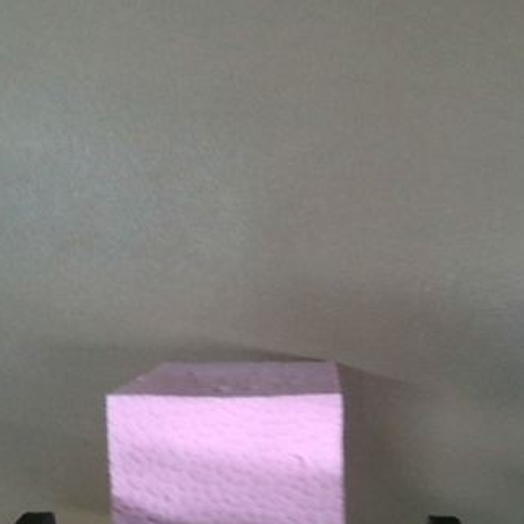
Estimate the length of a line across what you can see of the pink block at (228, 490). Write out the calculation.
Physical span ≈ 5.9 cm
Edges: (112, 490), (342, 490)
Apparent span = 342 − 112 = 230 px
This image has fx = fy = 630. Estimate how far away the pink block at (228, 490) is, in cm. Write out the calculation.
Distance = focal length × physical span / apparent span = 630 × 5.9 / 230 = 16.2 cm
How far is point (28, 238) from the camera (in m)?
0.22
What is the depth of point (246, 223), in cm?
21.6
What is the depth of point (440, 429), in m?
0.22
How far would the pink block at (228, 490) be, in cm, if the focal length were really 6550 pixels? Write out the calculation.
Distance = focal length × physical span / apparent span = 6550 × 5.9 / 230 = 168.0 cm
